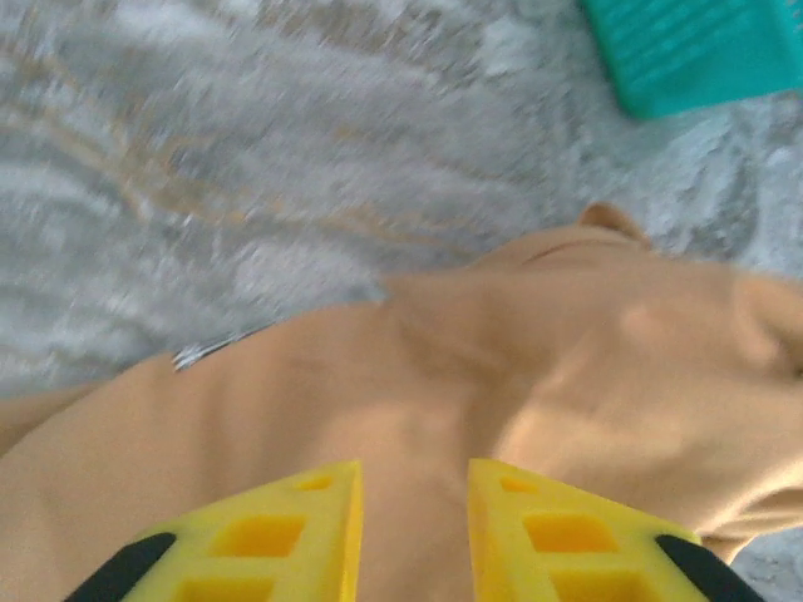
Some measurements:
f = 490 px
**For the teal basket located at (679, 55), the stationary target, which direction must the tan cloth located at (449, 358) be moved horizontally in the image?**
right

**I need the gripper to get away from the teal basket located at (679, 55). In the image, should it go down or up?**
down

**From what you can see on screen, is the tan cloth located at (449, 358) up or down from the teal basket located at (679, 55)?**
down

